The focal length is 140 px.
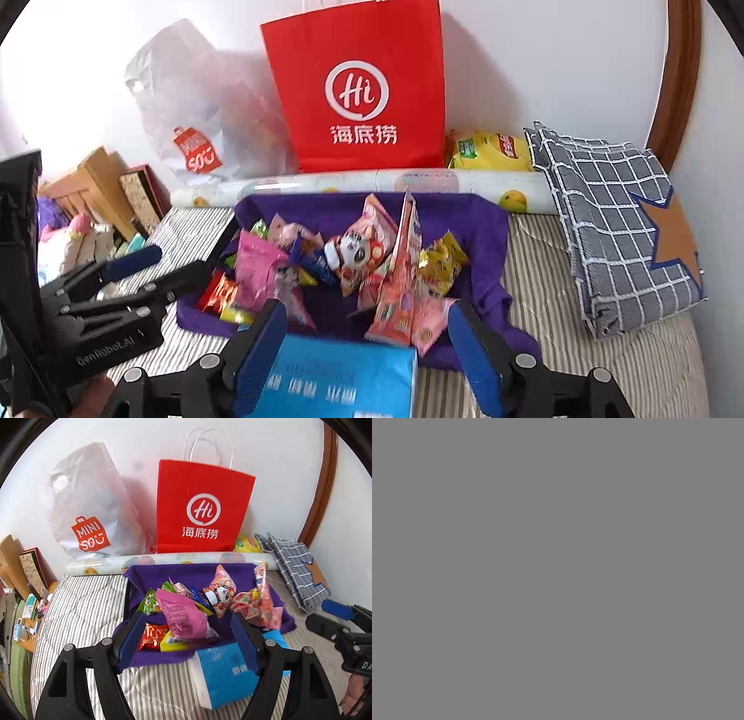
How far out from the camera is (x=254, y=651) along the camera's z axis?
6.8 cm

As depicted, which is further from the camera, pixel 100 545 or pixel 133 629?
pixel 100 545

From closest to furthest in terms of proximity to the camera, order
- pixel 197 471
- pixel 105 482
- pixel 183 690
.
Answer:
pixel 183 690 < pixel 105 482 < pixel 197 471

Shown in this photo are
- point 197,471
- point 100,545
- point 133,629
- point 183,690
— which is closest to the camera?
point 133,629

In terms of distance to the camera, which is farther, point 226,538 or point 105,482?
point 226,538

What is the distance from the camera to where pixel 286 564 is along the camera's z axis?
1.190 ft

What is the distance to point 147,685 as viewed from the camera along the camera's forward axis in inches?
6.57

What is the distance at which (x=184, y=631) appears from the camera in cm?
19.7

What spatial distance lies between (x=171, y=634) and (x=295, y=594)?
374 millimetres

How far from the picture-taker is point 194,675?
0.18 m

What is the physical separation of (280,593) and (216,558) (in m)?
0.22

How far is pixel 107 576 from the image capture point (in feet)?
1.08

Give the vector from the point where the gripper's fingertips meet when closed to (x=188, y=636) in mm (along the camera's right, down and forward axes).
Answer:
(0, 53, 65)

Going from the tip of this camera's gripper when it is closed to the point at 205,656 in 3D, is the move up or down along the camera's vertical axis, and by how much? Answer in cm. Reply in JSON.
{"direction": "down", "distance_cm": 7.1}

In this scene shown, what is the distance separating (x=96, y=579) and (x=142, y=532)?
0.17 metres

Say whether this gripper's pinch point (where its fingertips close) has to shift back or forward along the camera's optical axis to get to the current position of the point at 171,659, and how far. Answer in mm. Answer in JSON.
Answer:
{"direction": "forward", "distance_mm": 56}

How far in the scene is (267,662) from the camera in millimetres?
58

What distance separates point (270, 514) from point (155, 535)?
1.487 ft

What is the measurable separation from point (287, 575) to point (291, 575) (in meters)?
0.02

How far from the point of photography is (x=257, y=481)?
1.198 feet

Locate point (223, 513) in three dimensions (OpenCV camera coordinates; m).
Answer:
(0.089, -0.159, 0.333)

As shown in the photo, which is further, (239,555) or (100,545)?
(239,555)

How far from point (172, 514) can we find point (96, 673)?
1.110 ft

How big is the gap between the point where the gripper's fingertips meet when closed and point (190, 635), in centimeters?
8.4

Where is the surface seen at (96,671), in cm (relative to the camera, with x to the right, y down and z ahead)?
(-4.4, 4.6, 4.6)

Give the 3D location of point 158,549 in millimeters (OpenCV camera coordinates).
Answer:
(-83, -73, 384)

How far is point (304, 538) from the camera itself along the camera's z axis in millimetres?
527
